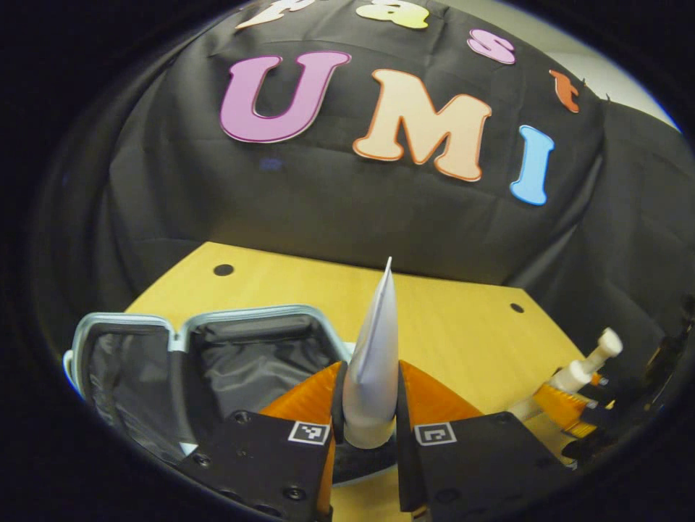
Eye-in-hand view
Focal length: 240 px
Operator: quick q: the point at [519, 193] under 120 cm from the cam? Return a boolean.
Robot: true
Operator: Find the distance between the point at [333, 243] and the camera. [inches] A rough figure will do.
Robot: 24
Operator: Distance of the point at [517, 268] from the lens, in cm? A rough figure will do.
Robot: 61
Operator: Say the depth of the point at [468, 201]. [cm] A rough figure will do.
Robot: 53
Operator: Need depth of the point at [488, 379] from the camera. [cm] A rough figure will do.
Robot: 32
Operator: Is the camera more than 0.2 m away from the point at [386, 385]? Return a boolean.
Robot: false
